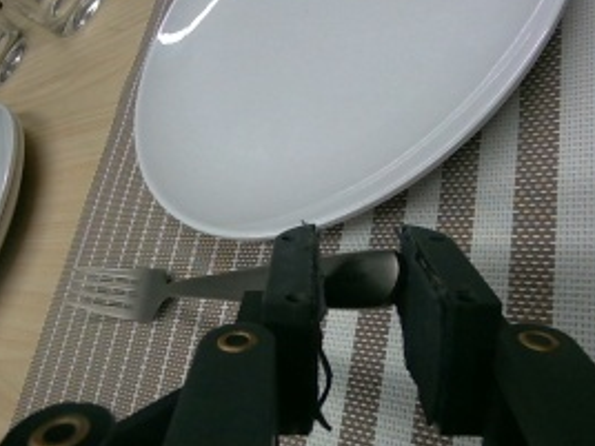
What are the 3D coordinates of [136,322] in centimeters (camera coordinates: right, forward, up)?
(-7.1, 21.5, -4.4)

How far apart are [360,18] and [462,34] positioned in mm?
52

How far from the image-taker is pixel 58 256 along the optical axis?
0.27 metres

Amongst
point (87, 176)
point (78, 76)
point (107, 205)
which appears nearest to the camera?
point (107, 205)

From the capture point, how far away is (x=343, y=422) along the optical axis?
0.14 metres

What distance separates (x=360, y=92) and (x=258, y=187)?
5.2 centimetres

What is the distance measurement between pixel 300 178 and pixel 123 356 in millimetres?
113

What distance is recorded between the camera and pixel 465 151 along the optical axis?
154 mm

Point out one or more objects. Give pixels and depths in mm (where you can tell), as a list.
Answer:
- fork (183, 289)
- white plate (336, 80): 189 mm

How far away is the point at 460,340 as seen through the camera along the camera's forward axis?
0.07 meters

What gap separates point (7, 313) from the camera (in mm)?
284

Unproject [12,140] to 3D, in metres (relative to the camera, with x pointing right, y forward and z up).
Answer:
(-0.180, 0.312, 0.052)

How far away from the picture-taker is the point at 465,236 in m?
0.14

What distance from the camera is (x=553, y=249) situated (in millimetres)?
127

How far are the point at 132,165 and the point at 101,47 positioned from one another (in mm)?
133

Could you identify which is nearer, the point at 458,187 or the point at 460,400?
the point at 460,400

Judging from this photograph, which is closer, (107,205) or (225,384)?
(225,384)

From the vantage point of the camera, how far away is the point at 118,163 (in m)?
0.27
